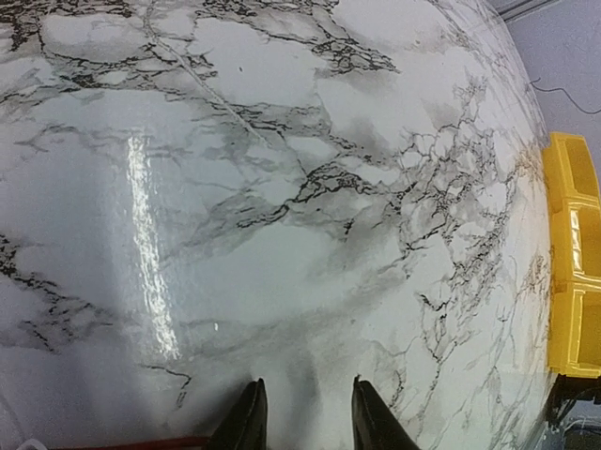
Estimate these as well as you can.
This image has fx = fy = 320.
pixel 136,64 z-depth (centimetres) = 9
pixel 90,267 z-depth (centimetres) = 7
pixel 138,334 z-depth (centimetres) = 8
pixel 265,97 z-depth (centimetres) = 11
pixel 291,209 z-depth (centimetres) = 11
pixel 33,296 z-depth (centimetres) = 6
